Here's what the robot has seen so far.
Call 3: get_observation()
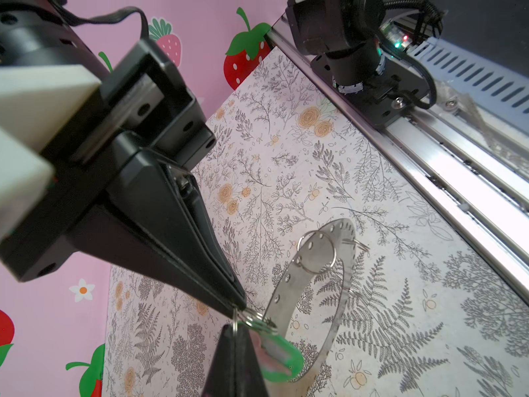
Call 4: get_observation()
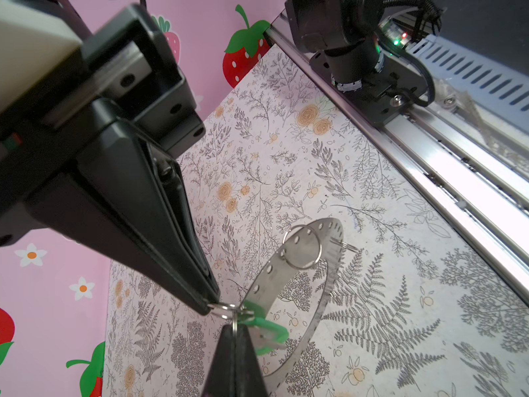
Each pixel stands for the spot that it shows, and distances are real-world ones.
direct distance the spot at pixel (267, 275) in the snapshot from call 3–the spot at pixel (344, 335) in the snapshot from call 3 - 121 millimeters
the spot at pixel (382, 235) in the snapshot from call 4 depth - 280 millimeters
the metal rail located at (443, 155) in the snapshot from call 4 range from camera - 280 millimeters
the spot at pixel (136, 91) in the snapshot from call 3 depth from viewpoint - 83 millimeters
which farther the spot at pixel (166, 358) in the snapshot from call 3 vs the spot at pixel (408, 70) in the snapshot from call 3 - The spot at pixel (166, 358) in the snapshot from call 3
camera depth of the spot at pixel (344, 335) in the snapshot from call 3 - 262 millimeters
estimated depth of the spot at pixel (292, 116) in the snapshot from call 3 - 430 millimeters
